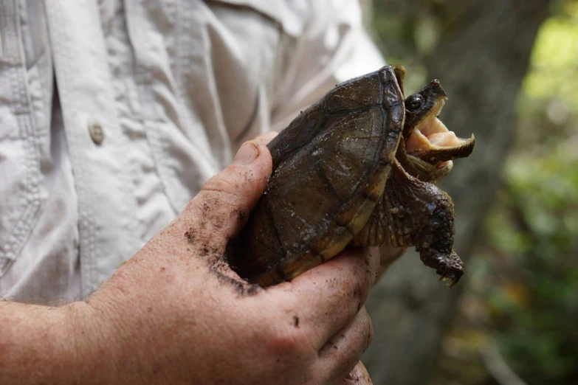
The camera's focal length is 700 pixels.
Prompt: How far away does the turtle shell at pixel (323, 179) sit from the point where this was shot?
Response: About 27.5 cm

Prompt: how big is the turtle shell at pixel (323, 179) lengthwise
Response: About 10.3 cm

